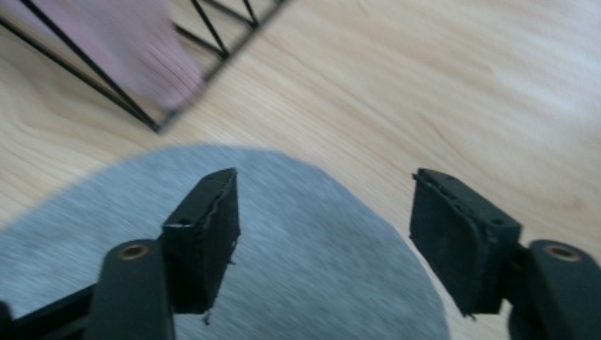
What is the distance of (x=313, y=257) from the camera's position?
5.82 inches

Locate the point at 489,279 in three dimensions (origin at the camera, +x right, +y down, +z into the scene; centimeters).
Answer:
(4.2, 2.5, 6.8)

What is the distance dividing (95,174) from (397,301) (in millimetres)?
161

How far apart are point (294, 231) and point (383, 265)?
4.5 cm

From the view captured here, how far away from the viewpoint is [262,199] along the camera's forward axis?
15.8 cm

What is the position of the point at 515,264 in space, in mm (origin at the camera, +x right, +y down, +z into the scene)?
(46, 20, 66)

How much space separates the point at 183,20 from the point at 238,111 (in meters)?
0.082

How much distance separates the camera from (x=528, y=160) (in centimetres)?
17.6

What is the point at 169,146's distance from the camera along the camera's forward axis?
17.3cm

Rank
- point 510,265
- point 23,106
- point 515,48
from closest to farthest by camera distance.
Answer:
point 510,265
point 23,106
point 515,48

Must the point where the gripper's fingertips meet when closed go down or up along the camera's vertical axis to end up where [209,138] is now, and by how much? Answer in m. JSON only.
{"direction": "up", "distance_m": 0.025}

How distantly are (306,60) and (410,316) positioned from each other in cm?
15.6

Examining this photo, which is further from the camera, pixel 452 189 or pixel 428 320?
pixel 428 320

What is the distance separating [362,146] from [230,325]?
0.114 meters

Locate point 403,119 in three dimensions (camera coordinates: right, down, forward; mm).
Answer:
(62, -30, 184)

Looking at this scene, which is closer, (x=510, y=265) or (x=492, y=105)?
(x=510, y=265)

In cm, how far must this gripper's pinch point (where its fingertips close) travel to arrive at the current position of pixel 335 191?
4.7

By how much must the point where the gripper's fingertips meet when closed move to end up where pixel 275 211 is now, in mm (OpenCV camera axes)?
(-21, 15, 43)

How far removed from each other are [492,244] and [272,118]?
13.7cm

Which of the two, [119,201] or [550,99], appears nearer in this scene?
[119,201]

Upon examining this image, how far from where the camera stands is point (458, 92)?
0.191 metres

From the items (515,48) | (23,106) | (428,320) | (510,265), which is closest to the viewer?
(510,265)

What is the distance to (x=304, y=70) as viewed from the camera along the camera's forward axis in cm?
19.5

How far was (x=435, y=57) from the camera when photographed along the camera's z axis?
20.1 cm

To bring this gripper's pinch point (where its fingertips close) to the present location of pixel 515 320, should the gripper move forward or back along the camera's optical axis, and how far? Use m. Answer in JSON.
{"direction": "back", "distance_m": 0.048}

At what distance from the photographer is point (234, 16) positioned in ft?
0.683

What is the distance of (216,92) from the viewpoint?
7.37 inches
